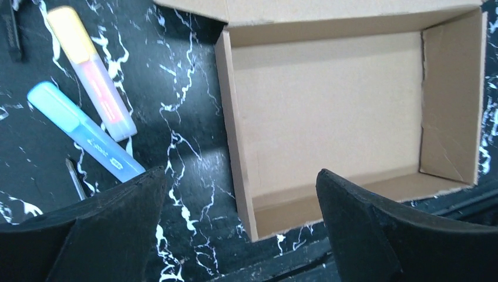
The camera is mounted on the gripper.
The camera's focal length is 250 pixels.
The highlighter at x=63, y=19 is on the left or the right of the end effector? Use a full sentence.
Compared with the jaws, the highlighter at x=63, y=19 is off to the left.
Is the box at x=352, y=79 found on the right side of the jaws from the camera's view? Answer yes or no.
Yes
At what distance from the camera does the box appear (cm)? Use a full sentence.
The picture puts the box at a depth of 29.0 cm.
Give me the depth of the highlighter at x=63, y=19. I need it in cm. Use a full sentence.
The highlighter at x=63, y=19 has a depth from the camera of 20.5 cm.
